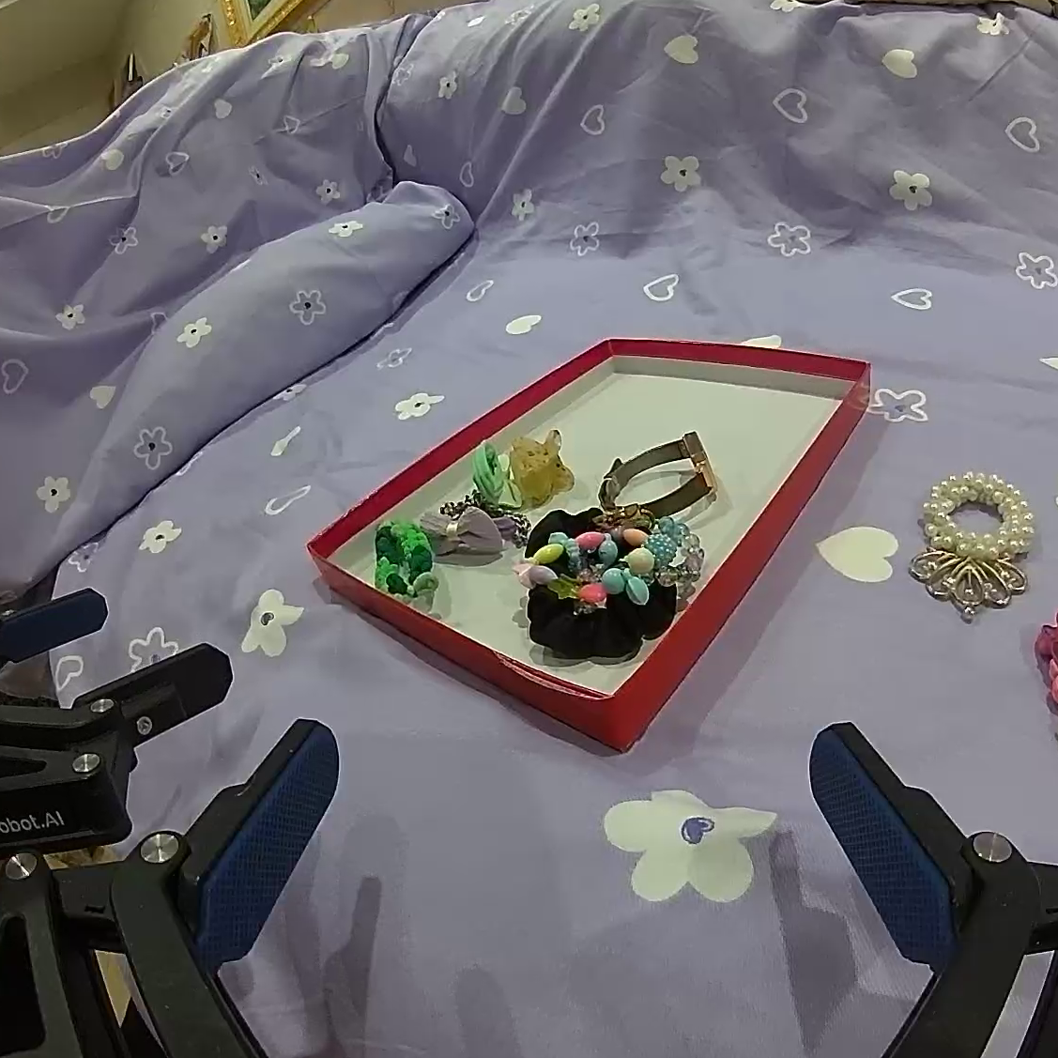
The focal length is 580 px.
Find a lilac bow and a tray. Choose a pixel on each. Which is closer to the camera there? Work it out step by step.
Lilac bow: pixel (471, 530), depth ~ 28.4 cm
Tray: pixel (774, 416), depth ~ 33.7 cm
Depths: 28.4 < 33.7
Closer: lilac bow
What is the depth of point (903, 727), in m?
0.156
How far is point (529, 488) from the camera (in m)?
0.314
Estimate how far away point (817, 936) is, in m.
0.102
